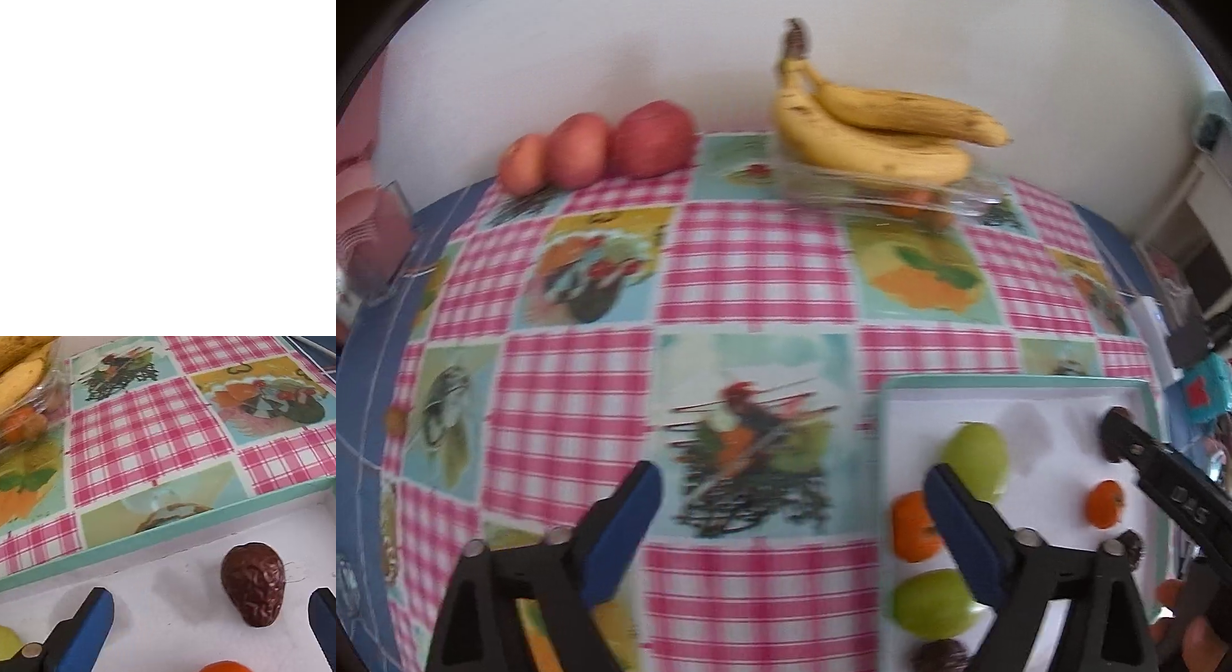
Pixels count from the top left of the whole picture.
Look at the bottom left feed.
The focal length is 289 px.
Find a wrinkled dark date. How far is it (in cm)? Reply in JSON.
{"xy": [254, 584], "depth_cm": 13.9}
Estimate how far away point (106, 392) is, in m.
0.264
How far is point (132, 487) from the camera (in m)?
0.196
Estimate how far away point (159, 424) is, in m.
0.225
